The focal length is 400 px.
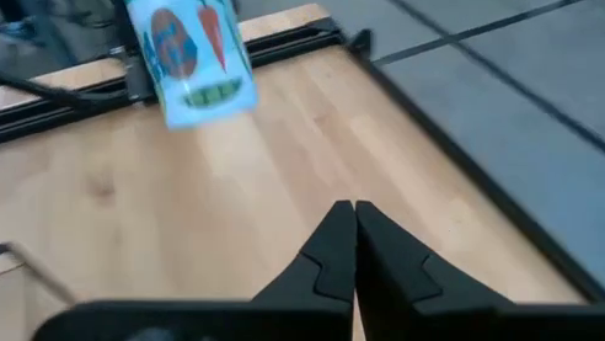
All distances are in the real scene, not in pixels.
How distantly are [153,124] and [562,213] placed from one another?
151.7 centimetres

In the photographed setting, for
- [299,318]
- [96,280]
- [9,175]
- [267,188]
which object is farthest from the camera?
[9,175]

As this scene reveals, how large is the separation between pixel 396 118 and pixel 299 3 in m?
2.351

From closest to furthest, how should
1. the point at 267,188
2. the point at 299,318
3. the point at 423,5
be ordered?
the point at 299,318
the point at 267,188
the point at 423,5

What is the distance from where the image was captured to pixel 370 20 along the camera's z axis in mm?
2526

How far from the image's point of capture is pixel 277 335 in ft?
0.111

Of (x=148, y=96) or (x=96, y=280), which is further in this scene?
(x=148, y=96)

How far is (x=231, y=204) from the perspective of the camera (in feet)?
1.883

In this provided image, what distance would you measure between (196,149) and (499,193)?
0.464m

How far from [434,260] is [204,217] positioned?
517 millimetres

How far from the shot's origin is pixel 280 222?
54.8cm

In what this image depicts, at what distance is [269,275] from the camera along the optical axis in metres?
0.499

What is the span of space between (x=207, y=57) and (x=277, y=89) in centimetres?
51.8

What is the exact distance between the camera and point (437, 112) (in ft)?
6.265

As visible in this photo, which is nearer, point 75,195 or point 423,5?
point 75,195

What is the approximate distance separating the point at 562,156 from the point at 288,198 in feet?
5.231

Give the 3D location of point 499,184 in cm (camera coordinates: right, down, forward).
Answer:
(27.7, 1.9, 55.0)

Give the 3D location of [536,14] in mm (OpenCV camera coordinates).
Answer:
(1515, -1008, 2478)

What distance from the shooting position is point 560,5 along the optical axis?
253.9 centimetres

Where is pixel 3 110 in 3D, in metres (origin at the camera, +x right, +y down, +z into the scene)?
(-0.545, -0.110, 0.720)

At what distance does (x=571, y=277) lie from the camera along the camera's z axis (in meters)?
0.461

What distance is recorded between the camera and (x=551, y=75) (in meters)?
2.050

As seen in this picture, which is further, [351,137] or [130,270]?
[351,137]
